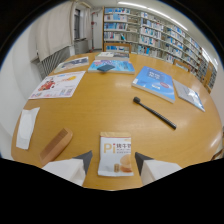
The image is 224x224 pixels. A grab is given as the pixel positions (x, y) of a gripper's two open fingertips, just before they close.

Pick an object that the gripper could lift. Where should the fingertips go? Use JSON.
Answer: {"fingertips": [[95, 153], [134, 153]]}

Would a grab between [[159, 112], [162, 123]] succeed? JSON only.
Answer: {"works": false, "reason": "slips"}

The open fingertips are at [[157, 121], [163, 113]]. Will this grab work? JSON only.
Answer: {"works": true}

